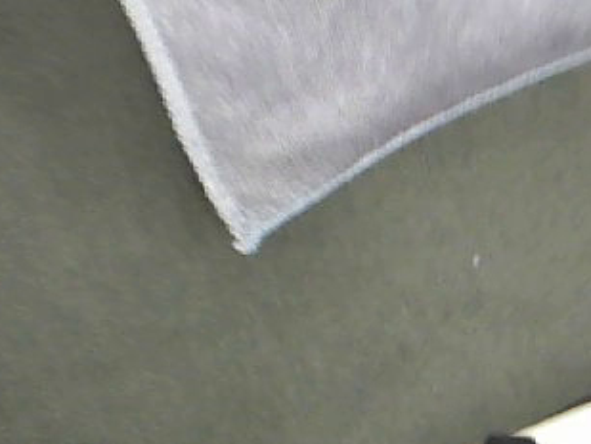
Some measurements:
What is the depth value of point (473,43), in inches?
11.2in
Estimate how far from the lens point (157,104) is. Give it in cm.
28.4cm
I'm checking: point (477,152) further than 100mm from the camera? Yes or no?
Yes
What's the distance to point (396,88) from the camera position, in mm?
287mm
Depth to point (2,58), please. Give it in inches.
11.0in
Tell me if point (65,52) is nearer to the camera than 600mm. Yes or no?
Yes
